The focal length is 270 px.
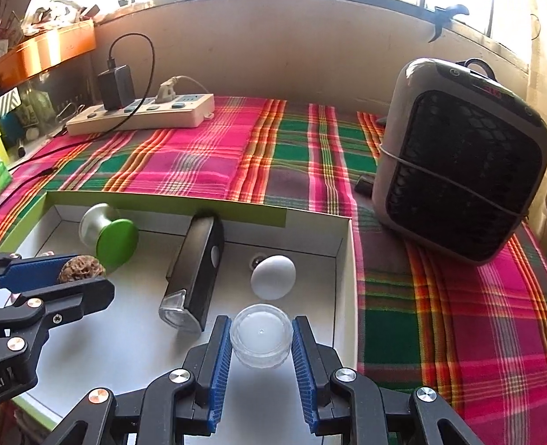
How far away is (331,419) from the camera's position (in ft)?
0.196

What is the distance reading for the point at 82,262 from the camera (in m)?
0.116

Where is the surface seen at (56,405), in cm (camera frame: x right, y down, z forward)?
(-12.0, 9.7, 8.6)

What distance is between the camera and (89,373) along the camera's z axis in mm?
106

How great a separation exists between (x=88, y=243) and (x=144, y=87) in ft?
1.567

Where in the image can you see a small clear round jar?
[261,335]

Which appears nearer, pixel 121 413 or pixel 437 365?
pixel 121 413

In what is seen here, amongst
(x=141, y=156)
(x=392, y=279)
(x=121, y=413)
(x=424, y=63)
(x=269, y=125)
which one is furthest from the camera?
(x=269, y=125)

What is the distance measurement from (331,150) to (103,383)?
0.294 m

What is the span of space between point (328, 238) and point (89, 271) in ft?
0.452

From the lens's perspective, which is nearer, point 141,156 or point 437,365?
point 437,365

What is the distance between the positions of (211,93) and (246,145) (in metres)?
0.276

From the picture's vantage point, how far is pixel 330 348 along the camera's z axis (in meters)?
0.092

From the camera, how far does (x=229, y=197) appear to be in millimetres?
217

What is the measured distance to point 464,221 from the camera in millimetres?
149

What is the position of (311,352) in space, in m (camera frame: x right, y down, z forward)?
(0.014, 0.045, 0.087)

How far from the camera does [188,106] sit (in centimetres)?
32.0

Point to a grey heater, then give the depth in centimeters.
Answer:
(463, 159), 13.1 centimeters

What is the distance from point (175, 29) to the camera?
0.407m
